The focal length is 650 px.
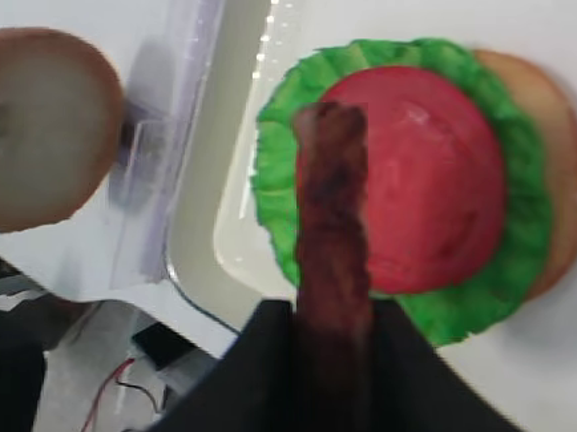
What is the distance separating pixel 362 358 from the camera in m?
0.105

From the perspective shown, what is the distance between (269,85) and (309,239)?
0.195m

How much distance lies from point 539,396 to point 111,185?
234 millimetres

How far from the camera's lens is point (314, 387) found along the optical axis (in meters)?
0.105

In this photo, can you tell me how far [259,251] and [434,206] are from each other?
0.110 meters

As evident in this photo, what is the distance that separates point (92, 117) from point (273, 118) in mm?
100

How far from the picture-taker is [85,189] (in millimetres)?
327

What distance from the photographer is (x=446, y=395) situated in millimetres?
83

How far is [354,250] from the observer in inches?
4.32

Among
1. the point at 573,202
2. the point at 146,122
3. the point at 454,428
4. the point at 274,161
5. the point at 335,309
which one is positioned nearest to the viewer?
the point at 454,428

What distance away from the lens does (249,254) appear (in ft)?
1.032

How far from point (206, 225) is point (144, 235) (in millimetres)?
44

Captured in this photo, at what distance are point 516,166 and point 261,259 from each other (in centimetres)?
13.6

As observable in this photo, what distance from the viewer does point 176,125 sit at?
1.053 ft

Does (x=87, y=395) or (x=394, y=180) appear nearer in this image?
(x=394, y=180)

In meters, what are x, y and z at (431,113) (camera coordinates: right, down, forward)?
(0.049, -0.035, 0.220)

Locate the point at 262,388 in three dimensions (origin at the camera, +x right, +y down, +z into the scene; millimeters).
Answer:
(-3, 23, 86)

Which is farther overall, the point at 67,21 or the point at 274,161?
the point at 67,21

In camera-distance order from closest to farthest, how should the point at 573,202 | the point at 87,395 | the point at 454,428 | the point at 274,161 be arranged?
the point at 454,428 < the point at 573,202 < the point at 274,161 < the point at 87,395

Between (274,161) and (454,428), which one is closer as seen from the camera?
(454,428)

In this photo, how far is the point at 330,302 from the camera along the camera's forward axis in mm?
107

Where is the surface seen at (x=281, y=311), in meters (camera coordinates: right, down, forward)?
(-0.001, 0.016, 0.112)

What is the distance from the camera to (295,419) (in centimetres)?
10.7
